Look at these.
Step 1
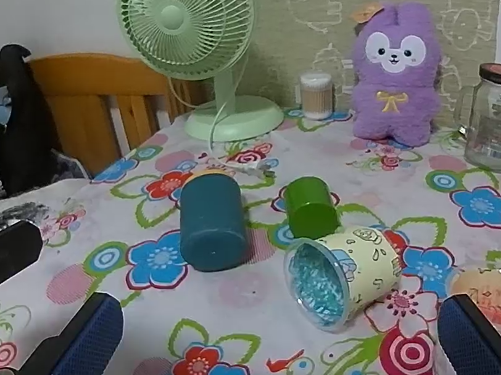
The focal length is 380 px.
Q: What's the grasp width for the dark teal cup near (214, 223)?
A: 6.4 centimetres
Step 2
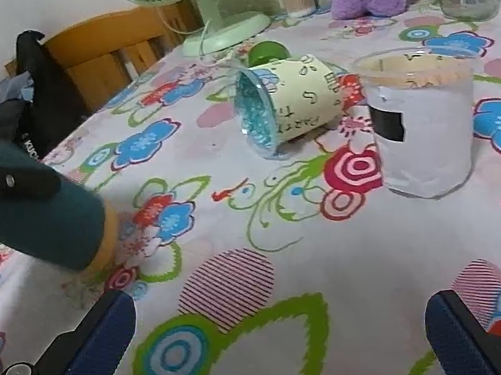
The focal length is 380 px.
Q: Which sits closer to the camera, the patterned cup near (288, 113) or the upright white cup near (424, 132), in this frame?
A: the upright white cup
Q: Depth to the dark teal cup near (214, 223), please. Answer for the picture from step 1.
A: 33.7 centimetres
